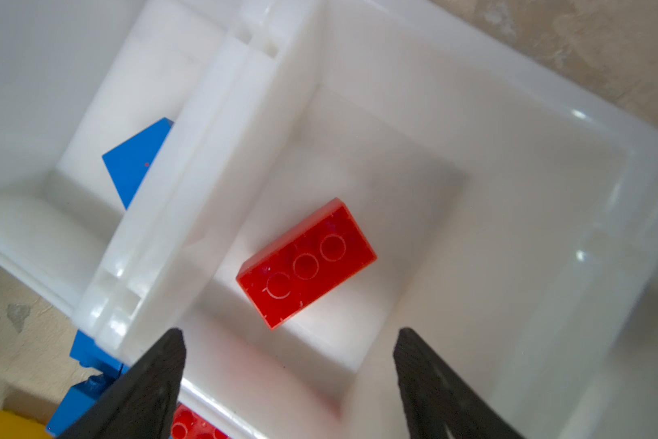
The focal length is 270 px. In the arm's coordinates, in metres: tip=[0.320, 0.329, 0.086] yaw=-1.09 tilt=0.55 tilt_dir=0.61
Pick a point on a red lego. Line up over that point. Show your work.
Red lego: pixel (323, 250)
Where the gripper would land: (294, 306)
Offset right in the image ≈ 0.015 m
Offset up in the image ≈ 0.026 m
Image right, in the arm's axes = (cos(yaw), sin(yaw)) = (cos(-1.09), sin(-1.09)) = (0.462, -0.887)
Image up, in the arm's axes = (-sin(yaw), cos(yaw)) = (0.887, 0.462)
Move = offset right * image right + offset up * image up = 0.015 * (0.462, -0.887) + 0.026 * (0.887, 0.462) = (0.030, -0.001) m
Goal = tip + move = (0.320, 0.329) + (0.030, -0.001) = (0.350, 0.328) m
Distance to move = sqrt(0.030^2 + (-0.001)^2) = 0.030 m
Already lined up (within 0.02 m)? 0.030 >= 0.02, so no
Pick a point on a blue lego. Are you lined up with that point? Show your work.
Blue lego: pixel (128, 161)
Where the gripper would land: (294, 306)
Offset right in the image ≈ -0.084 m
Offset up in the image ≈ 0.069 m
Image right, in the arm's axes = (cos(yaw), sin(yaw)) = (cos(-1.09), sin(-1.09)) = (0.462, -0.887)
Image up, in the arm's axes = (-sin(yaw), cos(yaw)) = (0.887, 0.462)
Move = offset right * image right + offset up * image up = -0.084 * (0.462, -0.887) + 0.069 * (0.887, 0.462) = (0.022, 0.106) m
Goal = tip + move = (0.320, 0.329) + (0.022, 0.106) = (0.342, 0.435) m
Distance to move = sqrt(0.022^2 + 0.106^2) = 0.108 m
Lined up (within 0.02 m)? 0.108 >= 0.02, so no
